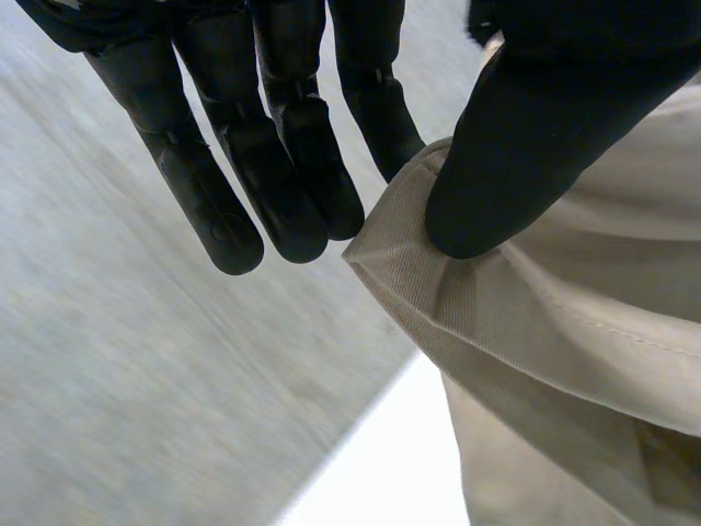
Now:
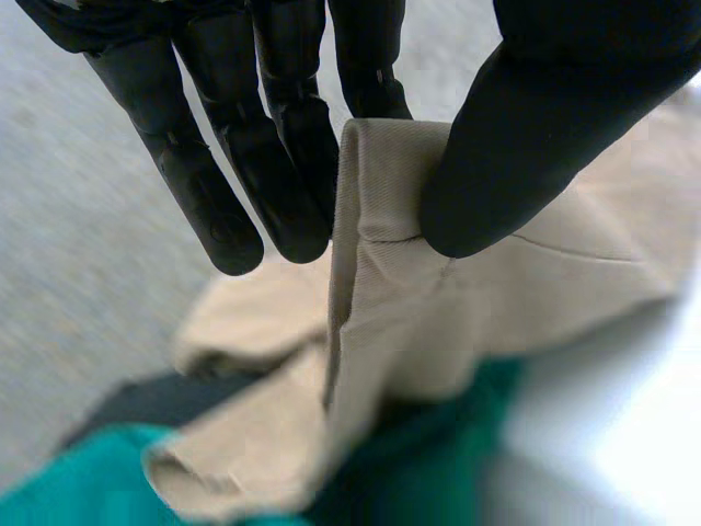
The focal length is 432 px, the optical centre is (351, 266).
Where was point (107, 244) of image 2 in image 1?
[132, 428]
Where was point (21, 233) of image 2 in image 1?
[50, 423]
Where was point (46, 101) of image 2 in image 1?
[89, 295]
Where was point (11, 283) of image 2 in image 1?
[33, 476]
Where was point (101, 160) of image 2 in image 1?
[133, 345]
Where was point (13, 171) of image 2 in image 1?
[51, 362]
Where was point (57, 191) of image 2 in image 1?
[89, 378]
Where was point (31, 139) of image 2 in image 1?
[71, 331]
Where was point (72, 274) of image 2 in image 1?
[95, 461]
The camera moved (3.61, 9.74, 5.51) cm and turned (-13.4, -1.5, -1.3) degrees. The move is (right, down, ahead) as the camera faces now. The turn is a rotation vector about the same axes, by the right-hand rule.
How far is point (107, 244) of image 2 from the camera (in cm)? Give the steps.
Same point in image 1: (132, 428)
Lens distortion: small
Without the rotation = (132, 428) rotated by (13.4, 1.5, 1.3) degrees = (155, 315)
Disparity in y = 315 - 244 = 71 px
Pixels from centre = 315 - 266 = 49 px
Depth = (focal length · move down - pixels from centre · move ahead) / disparity = (432 · 9.74 - 49 · 5.51) / 71 = (4207.68 - 269.99) / 71 = 3937.69 / 71 = 55.5 cm
